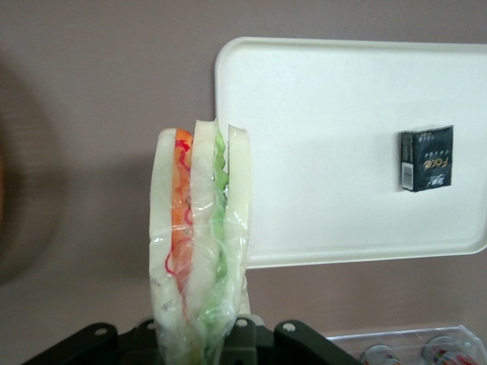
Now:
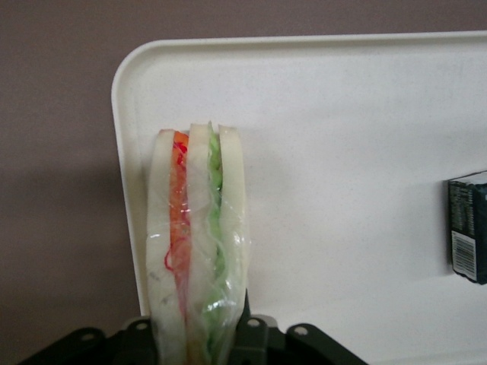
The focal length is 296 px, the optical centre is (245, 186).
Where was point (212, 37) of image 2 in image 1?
[270, 37]
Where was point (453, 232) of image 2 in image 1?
[402, 162]
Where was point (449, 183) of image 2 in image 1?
[402, 132]
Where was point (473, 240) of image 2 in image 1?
[412, 165]
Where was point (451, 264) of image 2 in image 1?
[401, 183]
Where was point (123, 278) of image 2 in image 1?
hidden
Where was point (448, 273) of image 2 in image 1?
[399, 190]
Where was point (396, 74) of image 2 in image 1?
[374, 65]
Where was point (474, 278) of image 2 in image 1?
[411, 188]
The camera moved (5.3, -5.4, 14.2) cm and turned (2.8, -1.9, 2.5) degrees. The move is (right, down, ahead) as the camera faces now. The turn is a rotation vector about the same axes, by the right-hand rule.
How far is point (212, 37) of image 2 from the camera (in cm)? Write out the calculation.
In image 1: (270, 37)
Lens distortion: small
Without the rotation = (270, 37) rotated by (-2.8, 1.9, -2.5) degrees = (273, 53)
Disparity in x = 273 - 212 = 61 px
Pixels from centre = 273 - 245 = 28 px
Depth = (focal length * move right - pixels from centre * move ahead) / disparity = (296 * 5.3 - 28 * 14.2) / 61 = (1568.8 - 397.6) / 61 = 1171.2 / 61 = 19.2 cm
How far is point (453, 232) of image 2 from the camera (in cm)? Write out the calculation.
In image 1: (402, 162)
Lens distortion: small
Without the rotation = (402, 162) rotated by (-2.8, 1.9, -2.5) degrees = (413, 169)
Disparity in y = 169 - 232 = -63 px
Pixels from centre = 169 - 186 = -17 px
Depth = (focal length * move down - pixels from centre * move ahead) / disparity = (296 * (-5.4) - (-17) * 14.2) / (-63) = (-1598.4 - (-241.4)) / (-63) = -1357 / (-63) = 21.5 cm
